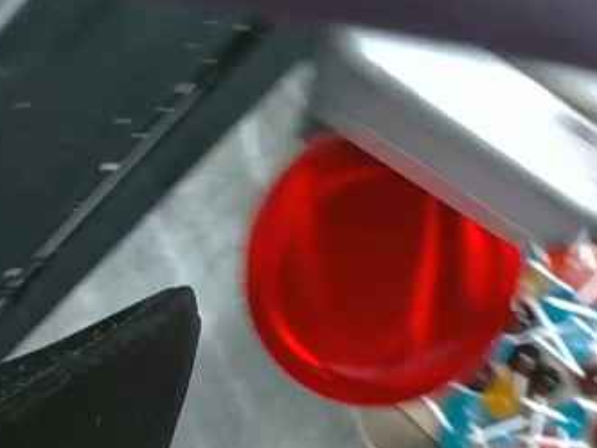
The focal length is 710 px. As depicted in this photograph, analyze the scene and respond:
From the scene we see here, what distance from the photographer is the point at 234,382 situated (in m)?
0.296

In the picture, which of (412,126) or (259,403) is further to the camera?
(259,403)

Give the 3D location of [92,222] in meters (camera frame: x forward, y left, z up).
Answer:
(0.287, 0.077, 0.001)

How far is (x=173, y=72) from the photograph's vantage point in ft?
0.884

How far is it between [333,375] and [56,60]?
0.172 metres

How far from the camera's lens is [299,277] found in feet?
0.525

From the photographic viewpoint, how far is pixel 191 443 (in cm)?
30.4

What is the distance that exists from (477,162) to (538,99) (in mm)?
12

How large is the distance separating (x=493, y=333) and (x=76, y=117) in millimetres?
184

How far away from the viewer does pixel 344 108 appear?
9.0 cm

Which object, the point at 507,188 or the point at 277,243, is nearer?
the point at 507,188

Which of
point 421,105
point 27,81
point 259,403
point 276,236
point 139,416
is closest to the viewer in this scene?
point 421,105

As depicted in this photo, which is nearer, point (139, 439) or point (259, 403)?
point (139, 439)

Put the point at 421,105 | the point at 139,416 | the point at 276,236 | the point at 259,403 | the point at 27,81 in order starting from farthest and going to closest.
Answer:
the point at 259,403
the point at 27,81
the point at 276,236
the point at 139,416
the point at 421,105

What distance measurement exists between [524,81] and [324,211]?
0.281ft

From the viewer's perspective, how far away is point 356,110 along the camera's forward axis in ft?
0.291

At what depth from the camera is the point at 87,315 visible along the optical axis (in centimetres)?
29.6

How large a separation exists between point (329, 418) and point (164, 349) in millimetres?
170

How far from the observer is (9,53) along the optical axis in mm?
272

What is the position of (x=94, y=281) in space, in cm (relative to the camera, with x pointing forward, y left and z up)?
(29.2, 7.8, -2.2)

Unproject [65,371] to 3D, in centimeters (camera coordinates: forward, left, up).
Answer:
(10.6, 3.2, -2.1)

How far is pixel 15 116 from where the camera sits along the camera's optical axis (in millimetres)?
278
